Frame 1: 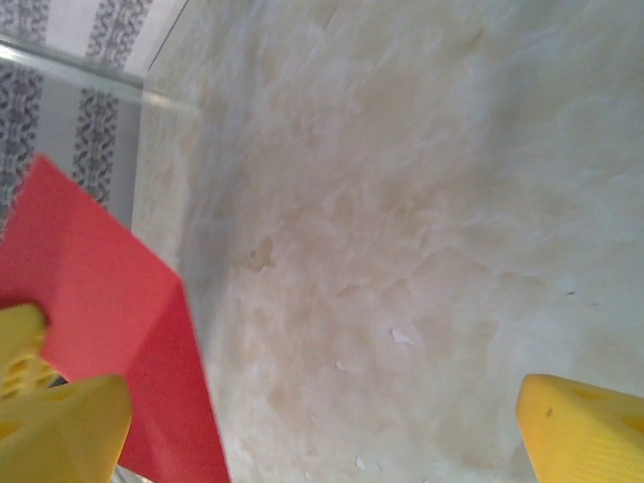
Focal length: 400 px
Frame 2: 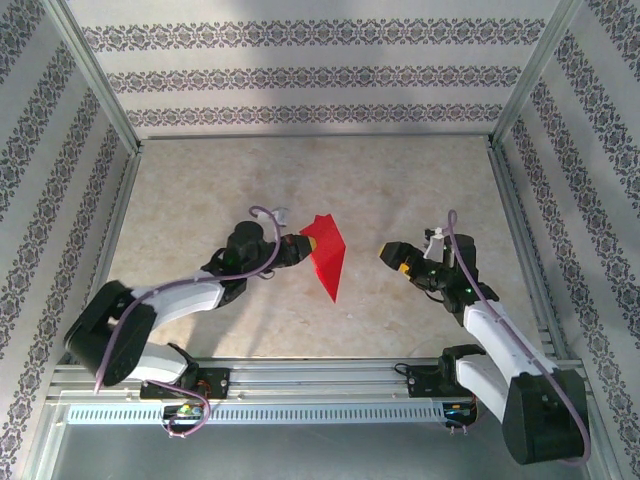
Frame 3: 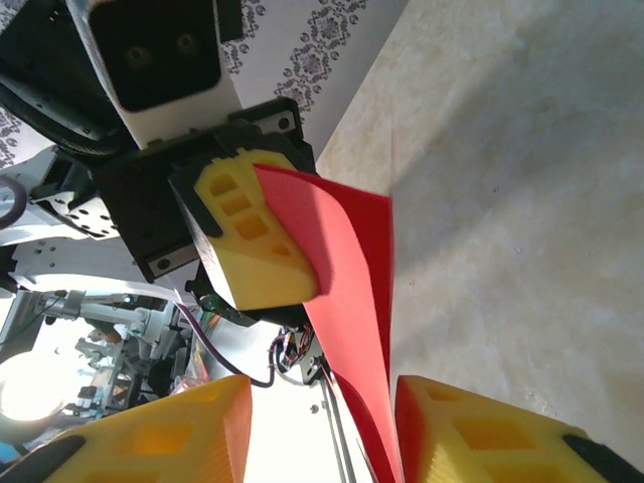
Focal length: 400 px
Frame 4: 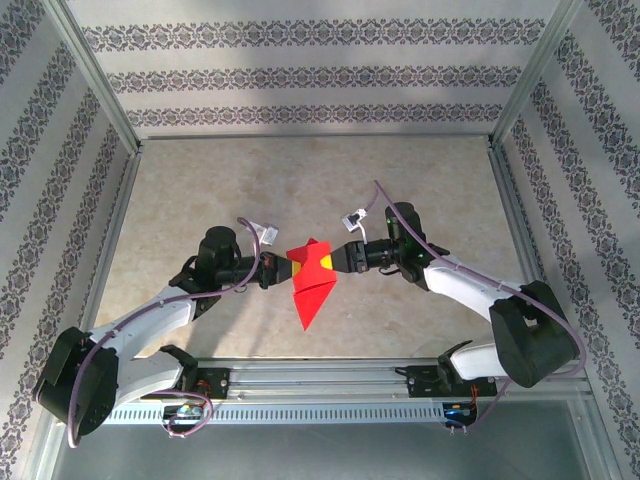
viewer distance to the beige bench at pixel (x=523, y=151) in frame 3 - 292 mm
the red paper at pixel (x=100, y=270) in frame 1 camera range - 187 mm
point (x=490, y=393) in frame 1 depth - 168 mm
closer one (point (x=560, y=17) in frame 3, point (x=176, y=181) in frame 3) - point (x=176, y=181) in frame 3
